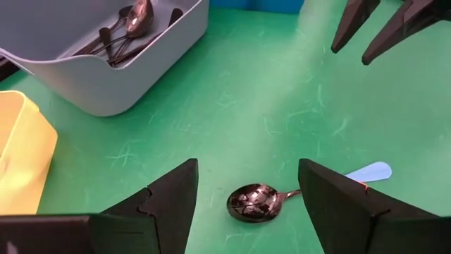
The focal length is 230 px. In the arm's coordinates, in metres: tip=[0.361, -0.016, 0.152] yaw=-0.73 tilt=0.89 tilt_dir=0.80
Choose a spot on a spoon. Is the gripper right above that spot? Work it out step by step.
Spoon: pixel (256, 201)
Where the gripper would land: (233, 216)
Error right in the image ≈ 0.021 m
Error up in the image ≈ 0.012 m
Image right, in the arm's axes = (cos(yaw), sin(yaw)) = (cos(-0.73), sin(-0.73)) = (0.745, -0.667)
Image up, in the arm's axes = (-sin(yaw), cos(yaw)) = (0.667, 0.745)
Move = error right × image right + error up × image up = 0.021 × (0.745, -0.667) + 0.012 × (0.667, 0.745) = (0.024, -0.005) m
Target = tip + move = (0.361, -0.016) + (0.024, -0.005) = (0.385, -0.021) m
Length of the move = √(0.024² + (-0.005)²) = 0.025 m
Lined up (within 0.02 m)? 0.025 ≥ 0.02, so no
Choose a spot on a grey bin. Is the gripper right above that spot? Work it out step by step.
Grey bin: pixel (49, 27)
Where the gripper would land: (233, 216)
Error right in the image ≈ -0.250 m
Error up in the image ≈ 0.238 m
Image right, in the arm's axes = (cos(yaw), sin(yaw)) = (cos(-0.73), sin(-0.73)) = (0.745, -0.667)
Image up, in the arm's axes = (-sin(yaw), cos(yaw)) = (0.667, 0.745)
Move = error right × image right + error up × image up = -0.250 × (0.745, -0.667) + 0.238 × (0.667, 0.745) = (-0.028, 0.344) m
Target = tip + move = (0.361, -0.016) + (-0.028, 0.344) = (0.333, 0.328) m
Length of the move = √((-0.028)² + 0.344²) = 0.345 m
Lined up (within 0.02 m)? 0.345 ≥ 0.02, so no
